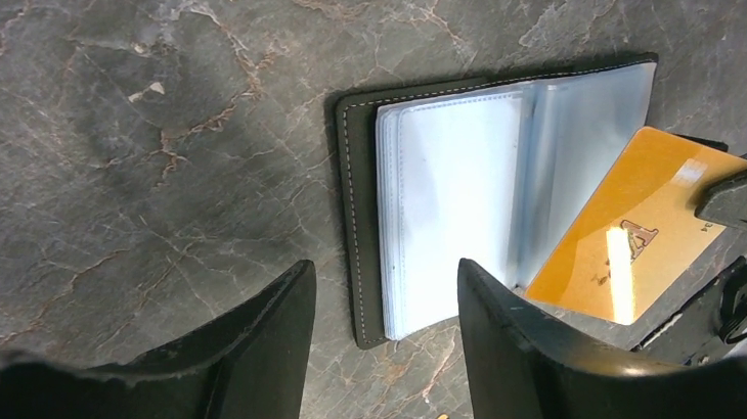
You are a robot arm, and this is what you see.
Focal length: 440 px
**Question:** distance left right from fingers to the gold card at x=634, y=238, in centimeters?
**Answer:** right: 9.5 centimeters

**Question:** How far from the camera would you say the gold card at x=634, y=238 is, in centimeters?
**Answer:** about 16.7 centimeters

